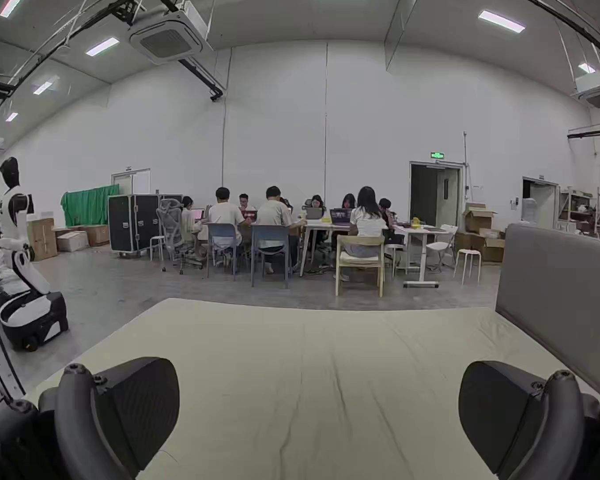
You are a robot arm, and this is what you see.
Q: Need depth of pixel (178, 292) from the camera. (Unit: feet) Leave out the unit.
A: 9.6
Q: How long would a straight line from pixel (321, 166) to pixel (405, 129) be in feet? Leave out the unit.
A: 7.7
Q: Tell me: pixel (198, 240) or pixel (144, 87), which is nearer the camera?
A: pixel (198, 240)
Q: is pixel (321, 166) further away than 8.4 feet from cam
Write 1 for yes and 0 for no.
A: 1
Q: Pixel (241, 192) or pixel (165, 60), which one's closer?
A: pixel (165, 60)
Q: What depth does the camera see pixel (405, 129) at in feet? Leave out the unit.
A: 17.9
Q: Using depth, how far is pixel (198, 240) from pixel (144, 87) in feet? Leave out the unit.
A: 19.3
